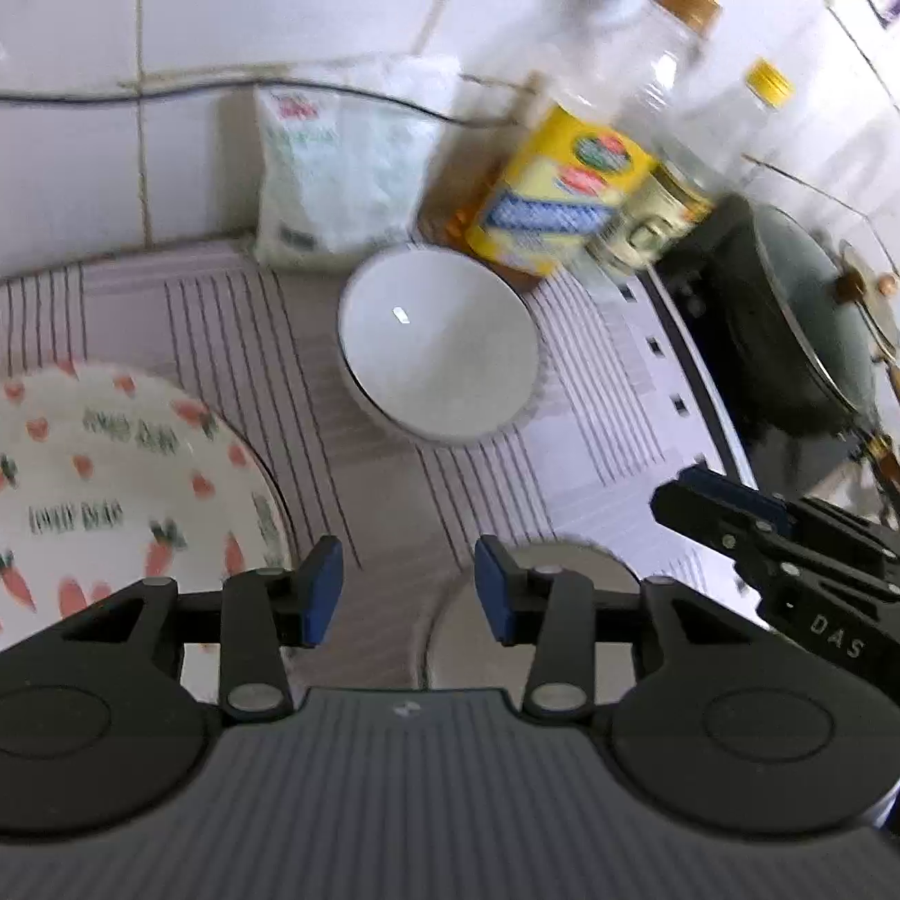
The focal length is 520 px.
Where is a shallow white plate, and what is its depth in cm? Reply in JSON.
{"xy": [437, 342], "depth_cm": 32.9}
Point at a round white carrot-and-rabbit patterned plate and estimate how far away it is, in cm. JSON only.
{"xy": [87, 479], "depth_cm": 22.7}
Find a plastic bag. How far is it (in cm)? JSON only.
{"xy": [345, 163], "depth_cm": 25.1}
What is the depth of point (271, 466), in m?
0.286
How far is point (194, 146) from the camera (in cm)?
25.1
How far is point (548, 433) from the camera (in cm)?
35.4
